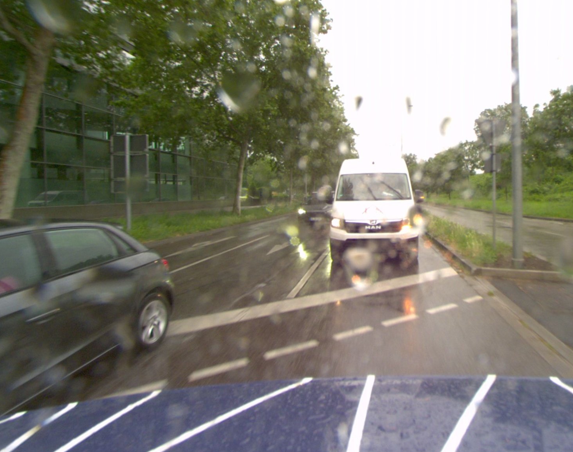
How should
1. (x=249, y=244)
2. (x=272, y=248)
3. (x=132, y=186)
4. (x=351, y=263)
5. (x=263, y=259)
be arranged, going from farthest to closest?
(x=132, y=186), (x=249, y=244), (x=272, y=248), (x=263, y=259), (x=351, y=263)

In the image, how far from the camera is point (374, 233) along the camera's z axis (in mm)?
7551

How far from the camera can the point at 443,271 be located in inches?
284

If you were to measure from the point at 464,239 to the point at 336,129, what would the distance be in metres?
30.2

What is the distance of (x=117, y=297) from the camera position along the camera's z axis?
3.72 metres

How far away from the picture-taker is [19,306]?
10.1ft

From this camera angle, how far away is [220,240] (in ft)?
49.0

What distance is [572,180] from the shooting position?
31606 millimetres

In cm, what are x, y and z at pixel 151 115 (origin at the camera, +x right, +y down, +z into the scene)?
(-641, -564, 1975)

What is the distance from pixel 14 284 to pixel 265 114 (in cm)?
1842

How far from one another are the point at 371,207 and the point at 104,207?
24560 mm

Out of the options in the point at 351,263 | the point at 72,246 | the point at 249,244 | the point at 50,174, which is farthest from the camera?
the point at 50,174

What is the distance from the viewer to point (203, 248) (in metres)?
13.0

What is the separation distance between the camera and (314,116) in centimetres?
2339

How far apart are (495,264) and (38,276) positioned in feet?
22.7

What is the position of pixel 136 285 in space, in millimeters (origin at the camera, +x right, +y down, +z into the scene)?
(-1357, 562, 3966)

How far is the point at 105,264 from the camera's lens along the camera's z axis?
12.6 ft

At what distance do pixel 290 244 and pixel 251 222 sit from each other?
1004 cm

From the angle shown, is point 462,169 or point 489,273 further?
point 462,169

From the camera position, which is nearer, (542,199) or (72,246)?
(72,246)

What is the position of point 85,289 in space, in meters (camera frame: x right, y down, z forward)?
(-1.58, 0.51, 3.51)

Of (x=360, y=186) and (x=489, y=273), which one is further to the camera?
(x=360, y=186)

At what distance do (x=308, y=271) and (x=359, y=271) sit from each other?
1.16m
